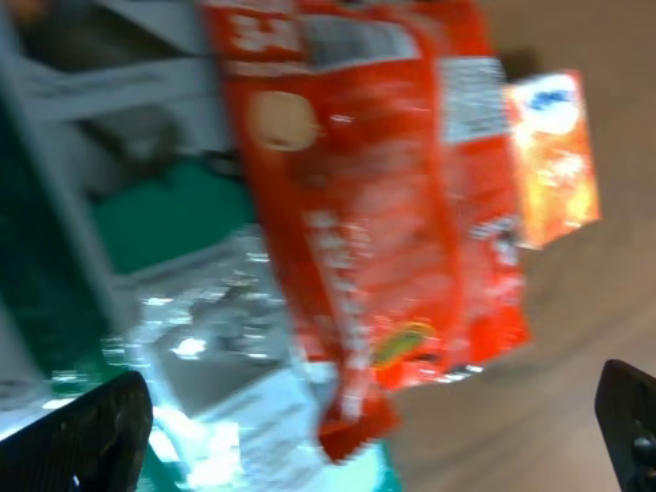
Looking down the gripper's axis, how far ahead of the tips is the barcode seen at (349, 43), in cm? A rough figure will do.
8 cm.
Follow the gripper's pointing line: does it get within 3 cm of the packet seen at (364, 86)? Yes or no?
No.
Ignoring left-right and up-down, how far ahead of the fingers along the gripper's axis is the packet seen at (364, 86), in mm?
76 mm.
